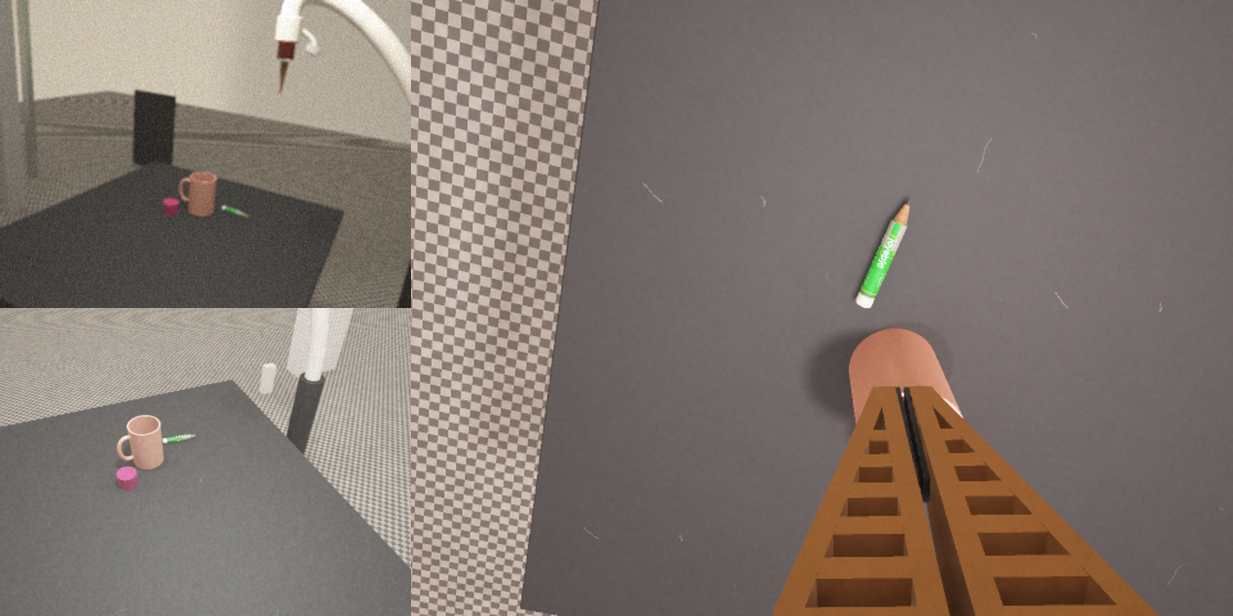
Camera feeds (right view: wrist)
the marker at (883, 257) z-depth - 50.7 centimetres
dist the marker at (883, 257) to the point at (1046, 305) - 15.6 centimetres
camera-nearest of the point at (539, 420) and the point at (766, 418) - the point at (766, 418)
the point at (730, 229) depth value - 51.0 centimetres
the point at (766, 418) → the point at (735, 521) length - 12.6 centimetres
the point at (735, 521) z-depth - 62.4 centimetres
